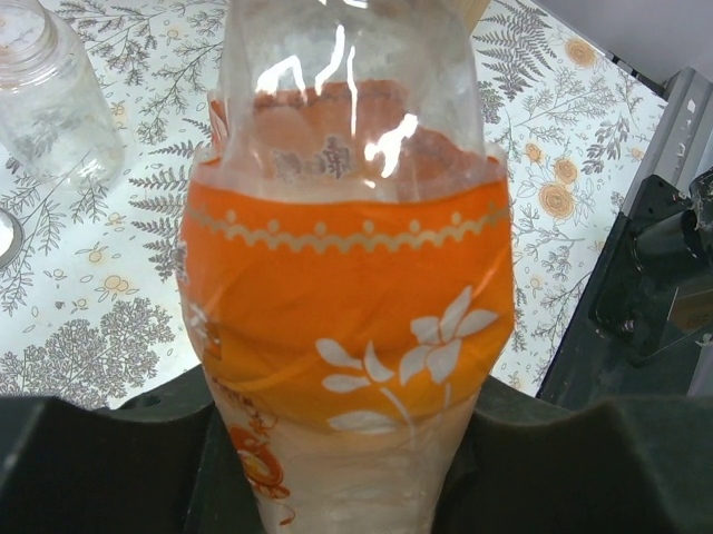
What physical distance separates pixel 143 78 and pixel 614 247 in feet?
1.549

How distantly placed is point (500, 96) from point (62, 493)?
0.511 metres

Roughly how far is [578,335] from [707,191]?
151mm

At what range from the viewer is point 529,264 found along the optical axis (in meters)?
0.406

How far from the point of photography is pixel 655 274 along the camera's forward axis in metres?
0.413

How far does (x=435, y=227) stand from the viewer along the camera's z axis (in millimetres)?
49

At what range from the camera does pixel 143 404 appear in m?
0.075

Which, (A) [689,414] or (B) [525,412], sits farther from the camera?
(B) [525,412]

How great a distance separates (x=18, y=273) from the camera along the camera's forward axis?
0.306 metres

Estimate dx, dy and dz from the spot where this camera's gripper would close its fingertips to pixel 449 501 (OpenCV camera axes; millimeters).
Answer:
(16, 15, -88)

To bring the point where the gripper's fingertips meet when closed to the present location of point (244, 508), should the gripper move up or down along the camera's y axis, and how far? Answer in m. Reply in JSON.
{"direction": "down", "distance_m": 0.025}

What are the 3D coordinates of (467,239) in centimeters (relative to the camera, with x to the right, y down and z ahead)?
(1.4, -0.4, 5.1)

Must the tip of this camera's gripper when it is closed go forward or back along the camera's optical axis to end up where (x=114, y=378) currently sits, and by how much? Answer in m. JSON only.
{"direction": "forward", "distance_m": 0.150}

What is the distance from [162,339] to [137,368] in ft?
0.082

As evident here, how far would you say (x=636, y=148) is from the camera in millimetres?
487

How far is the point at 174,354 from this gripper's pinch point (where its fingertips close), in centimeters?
20.9

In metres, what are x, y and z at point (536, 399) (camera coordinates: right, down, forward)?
(0.034, 0.023, 0.078)

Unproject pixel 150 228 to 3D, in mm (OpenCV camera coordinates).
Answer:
(-153, -33, 337)

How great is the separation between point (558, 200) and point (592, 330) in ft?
0.434

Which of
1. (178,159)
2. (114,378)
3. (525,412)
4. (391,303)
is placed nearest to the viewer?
(391,303)

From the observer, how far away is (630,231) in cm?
43.5

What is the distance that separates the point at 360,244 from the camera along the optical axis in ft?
0.155

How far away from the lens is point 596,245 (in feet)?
1.412

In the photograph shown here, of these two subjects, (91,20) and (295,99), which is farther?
(91,20)

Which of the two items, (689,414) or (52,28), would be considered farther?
(52,28)

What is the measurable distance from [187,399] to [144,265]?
11.09 inches

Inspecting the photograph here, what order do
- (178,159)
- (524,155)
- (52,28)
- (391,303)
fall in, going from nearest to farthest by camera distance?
1. (391,303)
2. (52,28)
3. (178,159)
4. (524,155)
